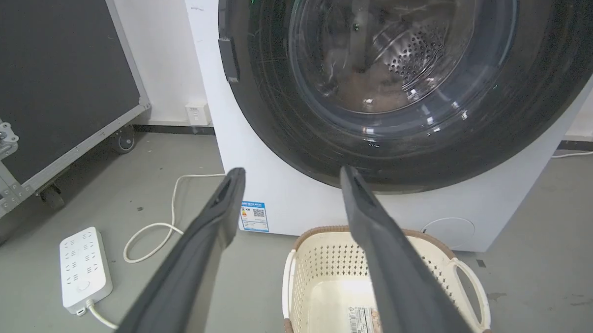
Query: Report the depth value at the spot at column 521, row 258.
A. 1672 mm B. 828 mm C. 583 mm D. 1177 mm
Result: C
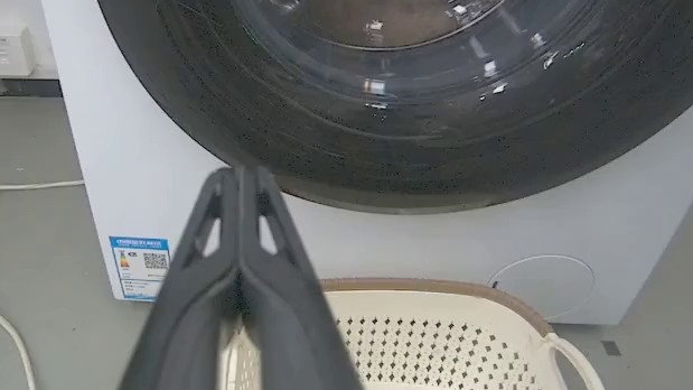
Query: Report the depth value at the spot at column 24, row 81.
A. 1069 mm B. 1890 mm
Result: A
